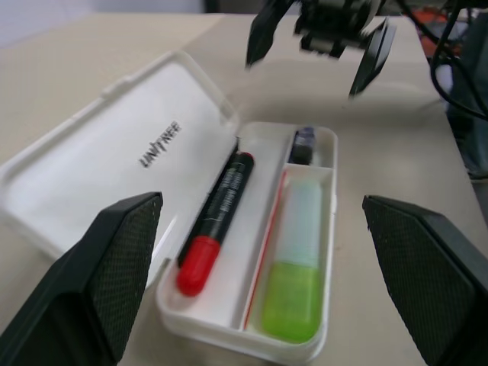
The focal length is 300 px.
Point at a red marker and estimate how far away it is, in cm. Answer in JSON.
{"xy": [206, 244], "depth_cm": 17.0}
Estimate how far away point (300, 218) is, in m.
0.19
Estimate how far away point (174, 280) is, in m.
0.16
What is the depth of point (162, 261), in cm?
17.3
